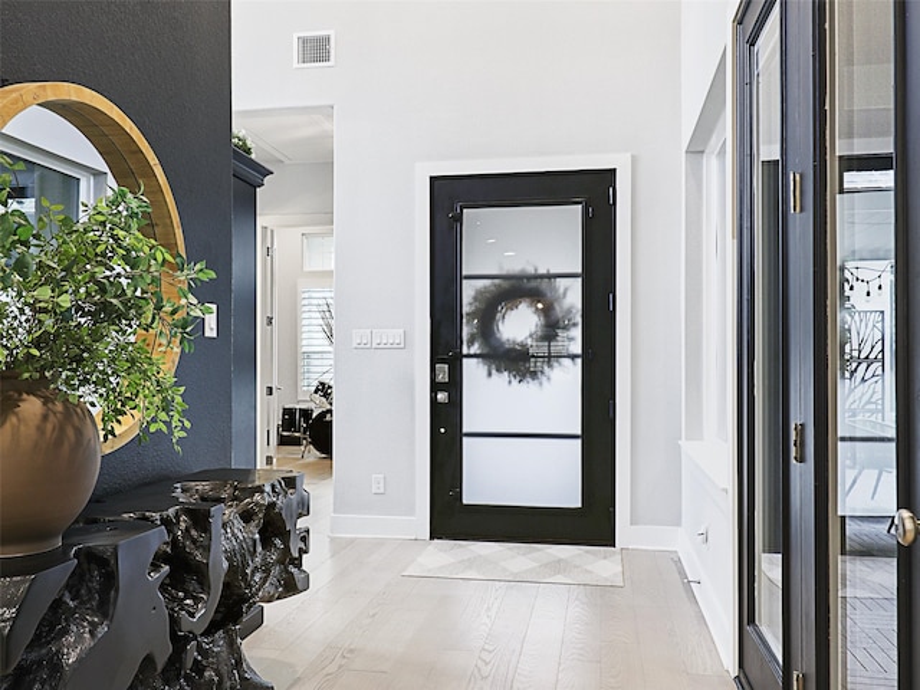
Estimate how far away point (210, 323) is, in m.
2.701
